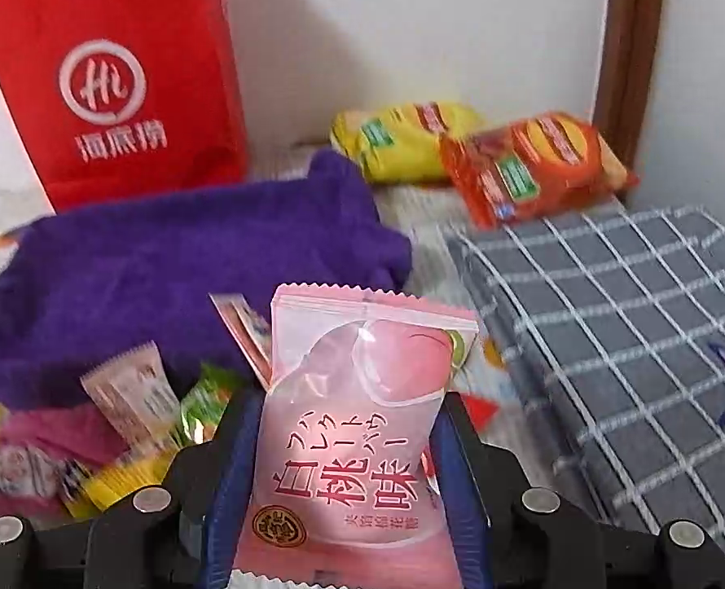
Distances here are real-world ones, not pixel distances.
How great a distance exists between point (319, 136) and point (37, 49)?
35.0 cm

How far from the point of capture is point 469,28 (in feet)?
1.718

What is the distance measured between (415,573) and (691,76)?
0.600 meters

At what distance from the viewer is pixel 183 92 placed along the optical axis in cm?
41.2

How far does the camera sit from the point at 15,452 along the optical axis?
0.216 metres

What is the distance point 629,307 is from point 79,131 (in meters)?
0.506

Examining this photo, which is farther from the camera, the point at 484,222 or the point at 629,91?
the point at 629,91

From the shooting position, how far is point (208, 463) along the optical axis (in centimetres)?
8.7

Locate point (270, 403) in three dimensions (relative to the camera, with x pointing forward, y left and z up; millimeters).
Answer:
(110, 21, -25)

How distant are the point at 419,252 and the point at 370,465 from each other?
329 mm

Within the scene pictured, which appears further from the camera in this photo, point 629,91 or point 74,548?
point 629,91

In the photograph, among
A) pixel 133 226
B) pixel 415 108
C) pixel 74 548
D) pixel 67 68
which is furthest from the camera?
pixel 415 108

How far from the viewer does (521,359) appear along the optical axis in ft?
1.006

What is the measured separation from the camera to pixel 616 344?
0.297 m

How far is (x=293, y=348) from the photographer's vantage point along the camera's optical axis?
12.1 centimetres

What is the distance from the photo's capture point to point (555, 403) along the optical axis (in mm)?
268

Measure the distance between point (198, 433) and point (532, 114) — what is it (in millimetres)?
573

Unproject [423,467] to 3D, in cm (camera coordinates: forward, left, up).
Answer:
(10.6, -1.3, -3.8)

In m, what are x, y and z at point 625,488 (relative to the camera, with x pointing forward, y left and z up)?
(0.216, -0.134, -0.099)

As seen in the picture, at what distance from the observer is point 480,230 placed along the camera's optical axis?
0.431 meters

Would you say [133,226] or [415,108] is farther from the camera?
[415,108]

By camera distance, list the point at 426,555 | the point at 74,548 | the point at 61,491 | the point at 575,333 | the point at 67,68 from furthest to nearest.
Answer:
the point at 67,68, the point at 575,333, the point at 61,491, the point at 426,555, the point at 74,548

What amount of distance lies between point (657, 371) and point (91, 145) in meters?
0.518
